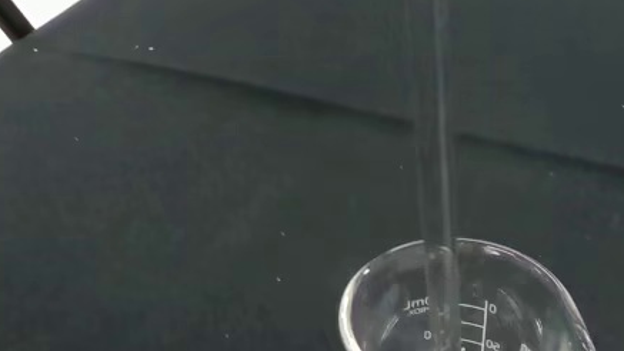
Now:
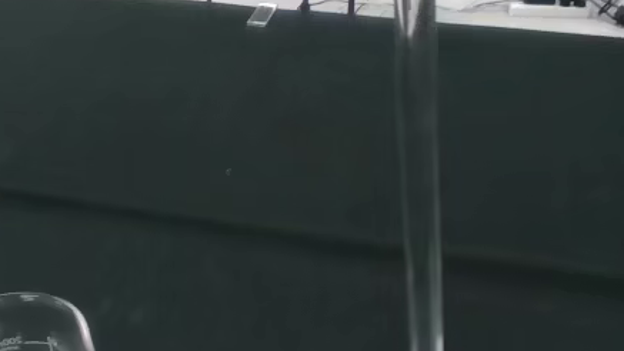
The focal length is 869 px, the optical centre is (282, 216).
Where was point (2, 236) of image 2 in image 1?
[351, 163]
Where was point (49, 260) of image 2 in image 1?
[410, 197]
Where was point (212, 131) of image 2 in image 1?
[594, 59]
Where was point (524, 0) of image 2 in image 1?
out of view
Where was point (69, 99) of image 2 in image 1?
[412, 12]
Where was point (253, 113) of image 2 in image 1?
out of view
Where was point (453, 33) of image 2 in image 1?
out of view
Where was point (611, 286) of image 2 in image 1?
out of view
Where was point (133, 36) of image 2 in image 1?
out of view
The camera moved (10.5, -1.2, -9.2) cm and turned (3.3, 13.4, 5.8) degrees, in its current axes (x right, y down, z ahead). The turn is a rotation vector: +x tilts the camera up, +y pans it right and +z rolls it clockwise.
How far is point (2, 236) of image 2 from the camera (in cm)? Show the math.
Match in image 1: (351, 163)
Lens distortion: small
Without the rotation = (351, 163) rotated by (-3.3, -13.4, -5.8) degrees = (144, 217)
Shift in x = 144 - 2 = 142 px
Pixels from centre = 144 - 282 = -138 px
Depth = (focal length * move right - pixels from centre * move ahead) / shift = (869 * 10.5 - (-138) * (-9.2)) / 142 = (9124.5 - 1269.6) / 142 = 7854.9 / 142 = 55.3 cm
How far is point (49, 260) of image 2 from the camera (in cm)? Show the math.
Match in image 1: (410, 197)
Lens distortion: small
Without the rotation = (410, 197) rotated by (-3.3, -13.4, -5.8) degrees = (206, 245)
Shift in x = 206 - 49 = 157 px
Pixels from centre = 206 - 282 = -76 px
Depth = (focal length * move right - pixels from centre * move ahead) / shift = (869 * 10.5 - (-76) * (-9.2)) / 157 = (9124.5 - 699.2) / 157 = 8425.3 / 157 = 53.7 cm
